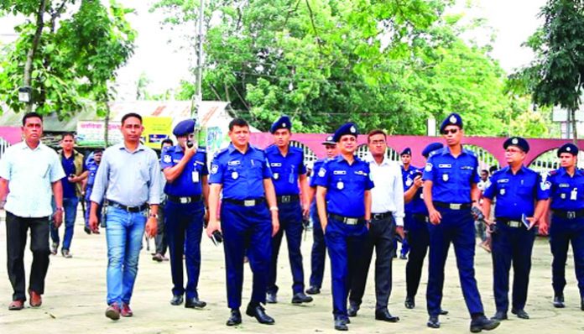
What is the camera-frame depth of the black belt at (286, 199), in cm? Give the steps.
Edges: (276, 199), (299, 198)
True size parallel to the image plane: about 24.8 cm
Size in the image = sqrt((299 - 276)^2 + (199 - 198)^2) = 23 px
Focal length: about 980 px
Depth = focal length * true size / size in the image = 980 * 24.8 / 23 = 1056.7 cm
